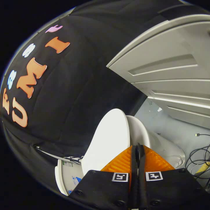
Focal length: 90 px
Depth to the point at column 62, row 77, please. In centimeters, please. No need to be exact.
Roughly 96 centimeters
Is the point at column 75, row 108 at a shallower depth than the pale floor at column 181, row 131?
No
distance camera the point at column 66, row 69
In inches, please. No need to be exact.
Roughly 37 inches
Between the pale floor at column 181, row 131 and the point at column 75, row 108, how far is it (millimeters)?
Roughly 1191 millimeters
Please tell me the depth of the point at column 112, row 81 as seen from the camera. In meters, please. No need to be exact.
Roughly 1.19 meters
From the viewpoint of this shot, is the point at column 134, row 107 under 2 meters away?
Yes
